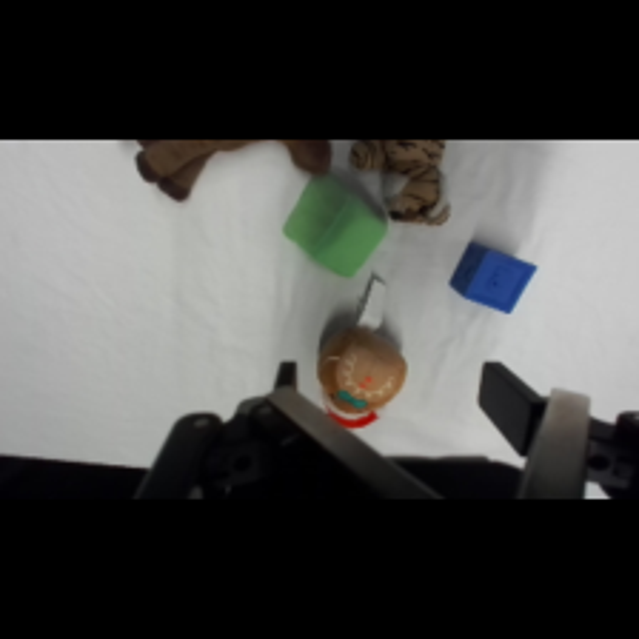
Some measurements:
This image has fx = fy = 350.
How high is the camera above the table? 407 millimeters.
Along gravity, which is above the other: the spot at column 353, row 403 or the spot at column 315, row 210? The spot at column 353, row 403.
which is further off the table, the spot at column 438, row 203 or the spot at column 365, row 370 The spot at column 365, row 370.
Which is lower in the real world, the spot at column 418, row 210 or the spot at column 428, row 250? The spot at column 428, row 250.
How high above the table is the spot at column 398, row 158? 40 millimeters.
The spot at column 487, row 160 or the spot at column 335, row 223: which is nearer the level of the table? The spot at column 487, row 160.
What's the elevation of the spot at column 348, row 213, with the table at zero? 43 millimeters.
